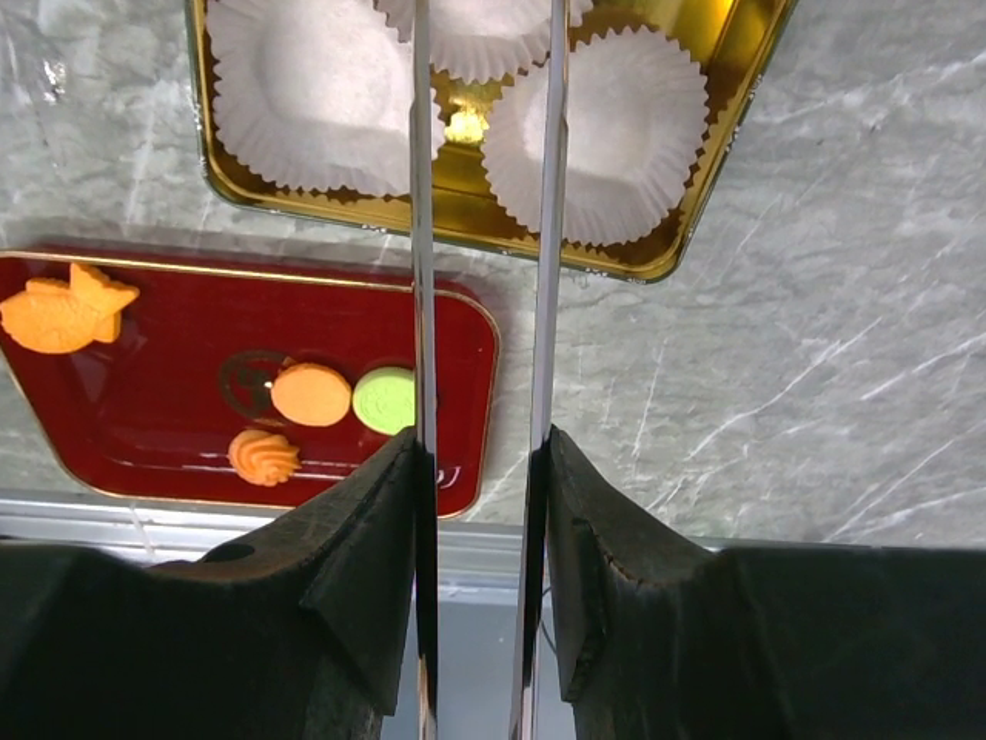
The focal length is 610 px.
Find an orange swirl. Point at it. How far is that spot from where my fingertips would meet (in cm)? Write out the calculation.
Where the fingertips would meet: pixel (483, 442), depth: about 14.9 cm
Orange swirl: pixel (262, 458), depth: about 34.7 cm
Forward = object depth - fingertip depth = 34.7 - 14.9 = 19.8 cm
Right of the fingertips: about -13.4 cm
Down from the fingertips: about 3.4 cm
Distance = sqrt(forward^2 + right^2 + down^2) = sqrt(19.8^2 + (-13.4)^2 + 3.4^2) = 24.1 cm
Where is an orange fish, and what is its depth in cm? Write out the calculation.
Position in the image: (53, 316)
Edge pixels: (63, 281), (79, 348)
Size in pixels = sqrt((79 - 63)^2 + (348 - 281)^2) = 69 px
True size: about 3.2 cm
Distance = focal length * true size / size in pixels = 610 * 3.2 / 69 = 28.3 cm
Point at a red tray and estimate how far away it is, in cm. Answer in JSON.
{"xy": [142, 412], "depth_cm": 34.0}
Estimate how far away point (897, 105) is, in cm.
23.9
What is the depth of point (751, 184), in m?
0.260
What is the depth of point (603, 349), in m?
0.317
